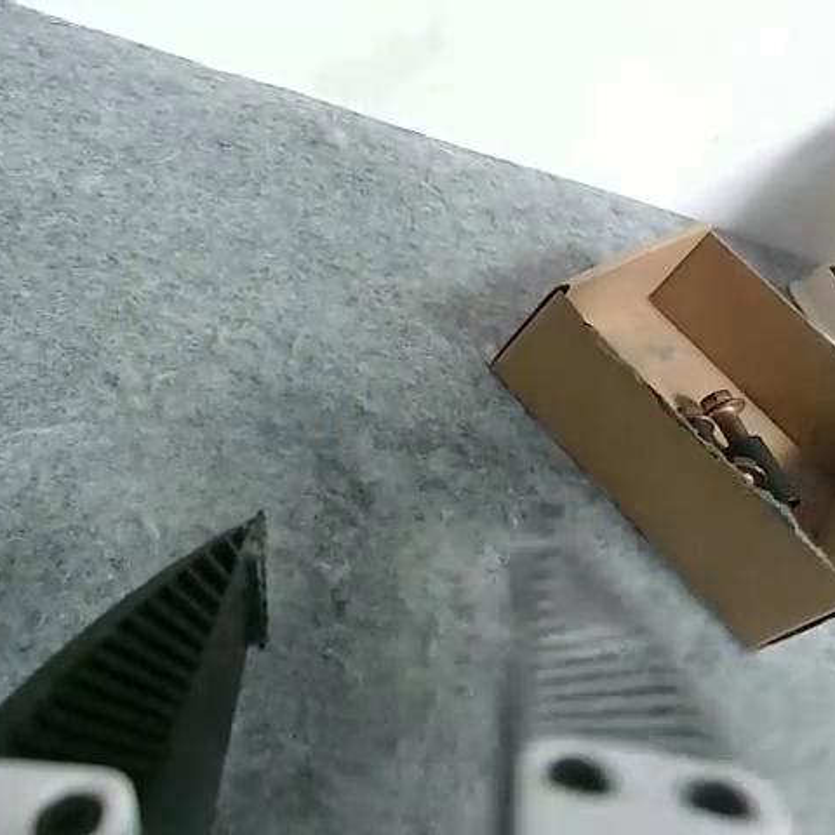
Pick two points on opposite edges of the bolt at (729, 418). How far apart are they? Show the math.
True span ≈ 2.4 cm
Edge pixels: (717, 392), (740, 439)
Span in pixels = √((740 - 717)² + (439 - 392)²) = 52 px
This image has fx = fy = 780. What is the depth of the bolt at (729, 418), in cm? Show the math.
Distance from the camera = focal length · true span / span in pixels = 780 · 2.4 / 52 = 36.0 cm
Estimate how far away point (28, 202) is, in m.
0.286
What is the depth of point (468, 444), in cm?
30.4
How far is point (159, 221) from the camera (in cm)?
30.9
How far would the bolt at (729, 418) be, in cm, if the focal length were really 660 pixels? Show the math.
Distance from the camera = focal length · true span / span in pixels = 660 · 2.4 / 52 = 30.5 cm
